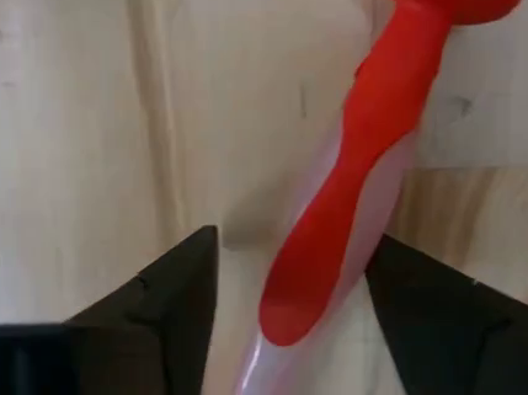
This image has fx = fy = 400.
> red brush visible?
yes
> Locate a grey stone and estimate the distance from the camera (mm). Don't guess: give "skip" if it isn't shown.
skip
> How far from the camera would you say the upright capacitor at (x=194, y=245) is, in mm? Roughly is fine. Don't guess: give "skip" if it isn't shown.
skip
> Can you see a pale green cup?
no
